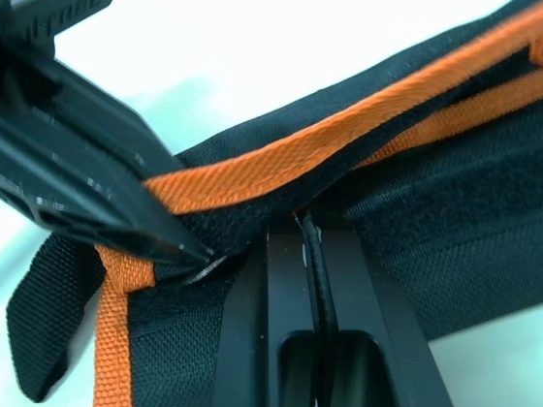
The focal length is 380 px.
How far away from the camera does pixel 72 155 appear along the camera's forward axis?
0.083 metres

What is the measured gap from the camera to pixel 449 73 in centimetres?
7.6

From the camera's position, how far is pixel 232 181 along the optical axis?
82mm

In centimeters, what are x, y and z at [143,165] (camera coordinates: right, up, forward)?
(-3.1, 0.9, 8.9)

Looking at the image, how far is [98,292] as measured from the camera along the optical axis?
114mm

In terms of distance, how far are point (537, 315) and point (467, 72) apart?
6.0 centimetres

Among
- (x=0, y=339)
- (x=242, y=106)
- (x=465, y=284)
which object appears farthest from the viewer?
(x=242, y=106)

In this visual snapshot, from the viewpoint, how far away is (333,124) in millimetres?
77

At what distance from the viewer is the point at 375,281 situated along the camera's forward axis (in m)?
0.069

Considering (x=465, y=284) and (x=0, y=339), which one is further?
(x=0, y=339)

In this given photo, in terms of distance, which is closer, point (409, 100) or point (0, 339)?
point (409, 100)

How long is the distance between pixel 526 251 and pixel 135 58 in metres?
0.181

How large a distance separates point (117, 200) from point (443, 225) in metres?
0.077

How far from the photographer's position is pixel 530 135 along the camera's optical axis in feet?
0.332

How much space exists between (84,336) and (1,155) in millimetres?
56

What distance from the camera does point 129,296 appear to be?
3.97 inches

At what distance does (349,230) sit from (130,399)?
2.56 inches

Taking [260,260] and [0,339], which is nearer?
[260,260]

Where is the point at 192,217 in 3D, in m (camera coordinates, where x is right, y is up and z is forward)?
(-0.018, -0.003, 0.087)

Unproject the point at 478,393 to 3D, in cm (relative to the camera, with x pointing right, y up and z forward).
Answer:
(4.5, -4.2, 8.4)

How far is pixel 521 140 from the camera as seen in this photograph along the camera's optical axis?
101 mm

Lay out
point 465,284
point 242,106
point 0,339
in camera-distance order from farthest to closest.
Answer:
1. point 242,106
2. point 0,339
3. point 465,284

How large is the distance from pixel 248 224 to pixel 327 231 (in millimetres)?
19
